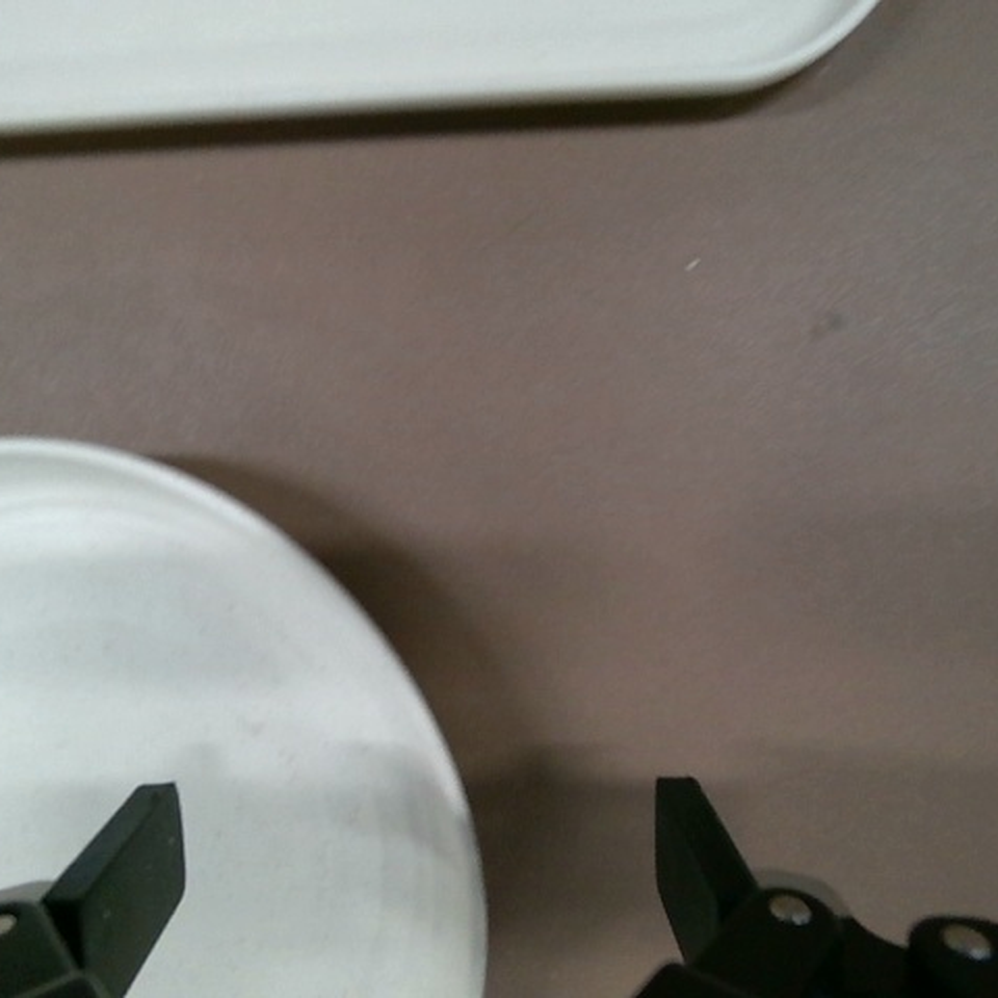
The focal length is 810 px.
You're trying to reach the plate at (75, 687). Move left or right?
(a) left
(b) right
(a)

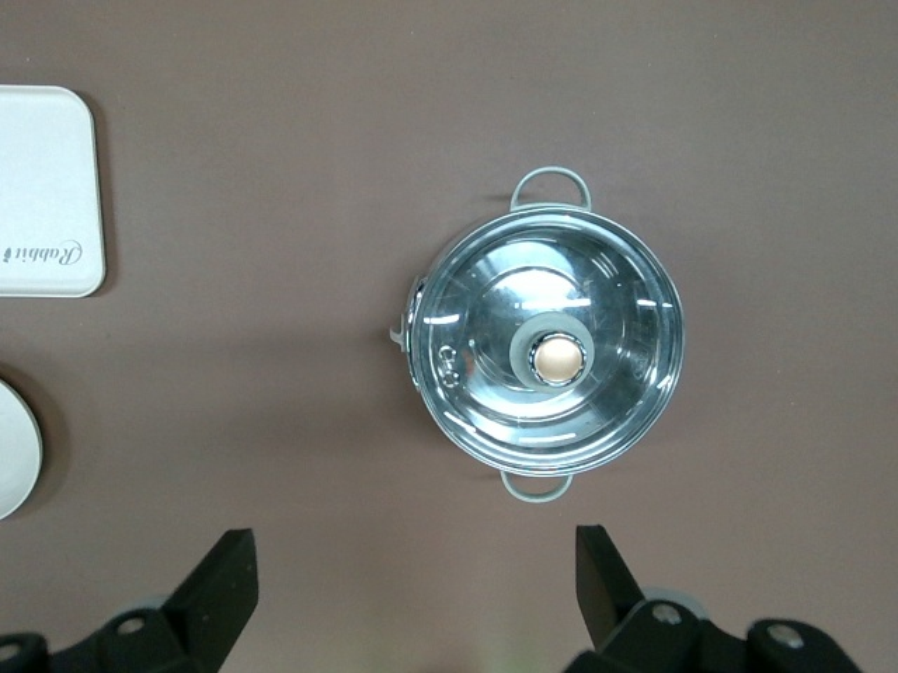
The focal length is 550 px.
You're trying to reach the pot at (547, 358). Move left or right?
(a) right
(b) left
(a)

